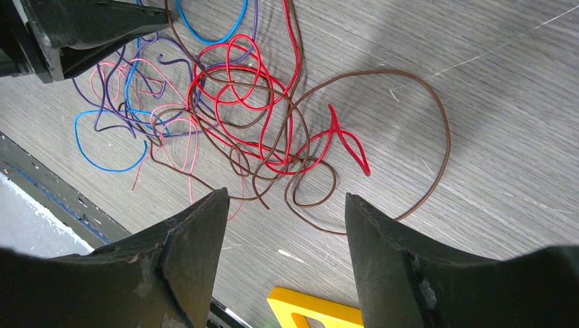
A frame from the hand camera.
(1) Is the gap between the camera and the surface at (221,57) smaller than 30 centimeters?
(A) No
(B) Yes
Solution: (B) Yes
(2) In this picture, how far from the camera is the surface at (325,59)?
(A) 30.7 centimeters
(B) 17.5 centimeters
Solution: (B) 17.5 centimeters
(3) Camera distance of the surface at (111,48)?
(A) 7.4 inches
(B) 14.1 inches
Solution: (A) 7.4 inches
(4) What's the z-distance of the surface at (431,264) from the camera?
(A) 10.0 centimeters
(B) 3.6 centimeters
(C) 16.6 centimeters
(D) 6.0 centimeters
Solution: (D) 6.0 centimeters
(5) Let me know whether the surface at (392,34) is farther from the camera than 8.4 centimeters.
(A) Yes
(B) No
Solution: (A) Yes
